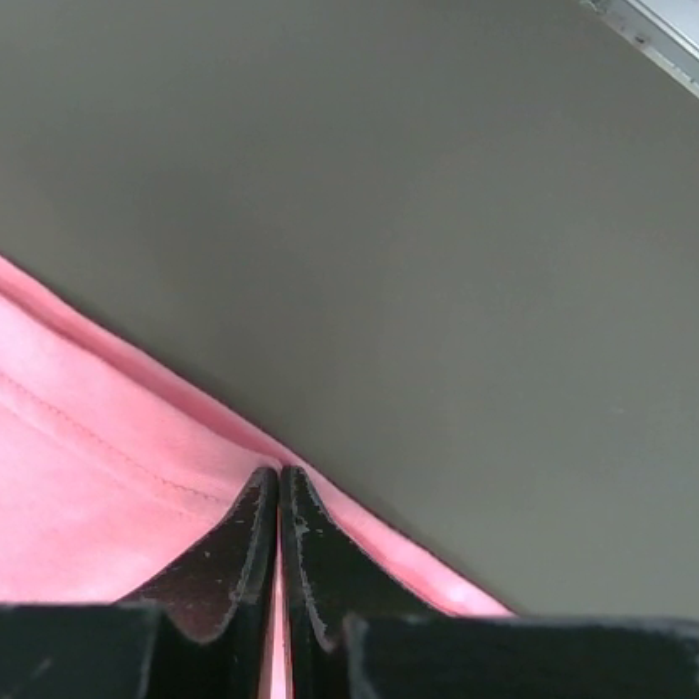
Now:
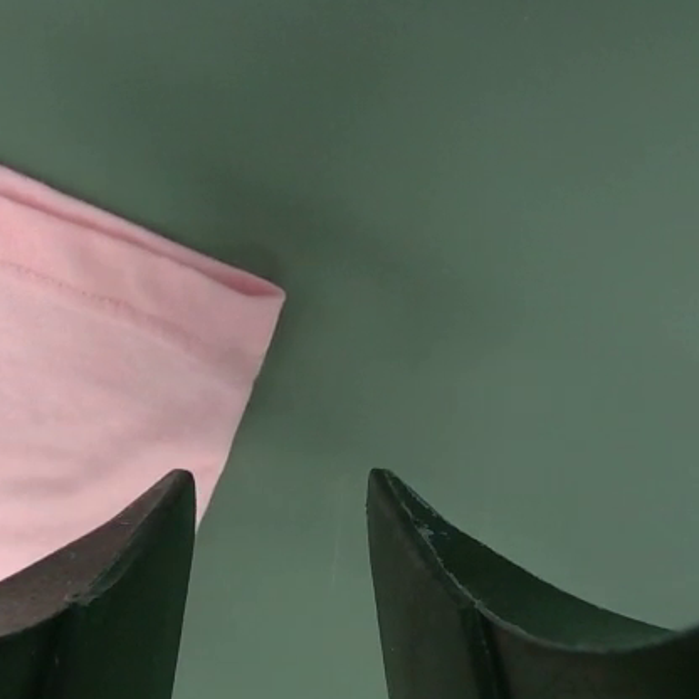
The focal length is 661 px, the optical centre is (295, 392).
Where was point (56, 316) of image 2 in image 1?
out of view
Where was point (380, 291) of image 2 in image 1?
out of view
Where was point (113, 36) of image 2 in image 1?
out of view
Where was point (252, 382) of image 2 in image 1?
out of view
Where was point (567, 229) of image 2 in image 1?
out of view
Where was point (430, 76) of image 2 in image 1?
out of view
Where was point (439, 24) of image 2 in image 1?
out of view
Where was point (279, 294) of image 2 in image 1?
out of view
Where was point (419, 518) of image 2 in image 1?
on the gripper
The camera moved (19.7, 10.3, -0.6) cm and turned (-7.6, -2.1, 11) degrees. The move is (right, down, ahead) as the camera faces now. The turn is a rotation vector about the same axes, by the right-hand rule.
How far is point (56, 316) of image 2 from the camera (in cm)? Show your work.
Match in image 1: out of view, so can't triangulate
Estimated depth ≈ 17.8 cm
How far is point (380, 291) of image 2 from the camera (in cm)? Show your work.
Match in image 1: out of view, so can't triangulate
Estimated depth ≈ 16.7 cm
